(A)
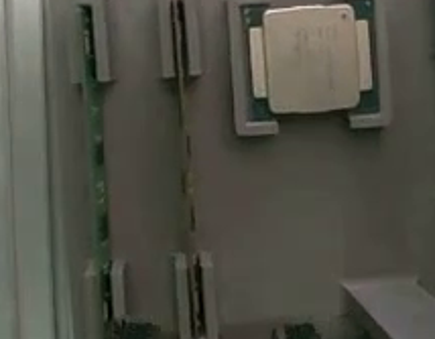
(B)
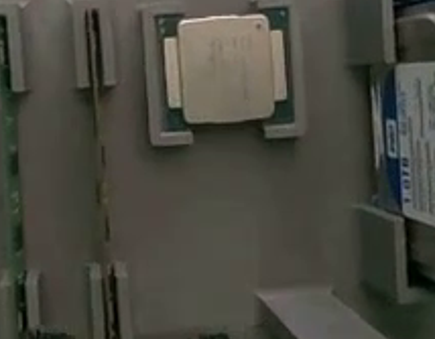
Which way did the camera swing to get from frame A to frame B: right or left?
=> right
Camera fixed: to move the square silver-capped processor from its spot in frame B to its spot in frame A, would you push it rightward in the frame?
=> yes
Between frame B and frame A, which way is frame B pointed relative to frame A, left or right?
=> right
